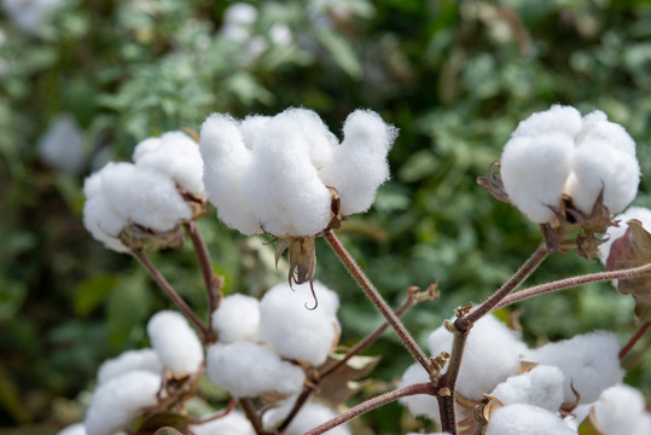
In this photo, of pixel (591, 354) and the cotton boll cluster located at (292, 169), the one closer to the camera is the cotton boll cluster located at (292, 169).
Pixel (152, 225) lies at roughly 589 mm from the camera.
Of pixel (620, 183) and pixel (568, 351), the shallower in depth is pixel (620, 183).
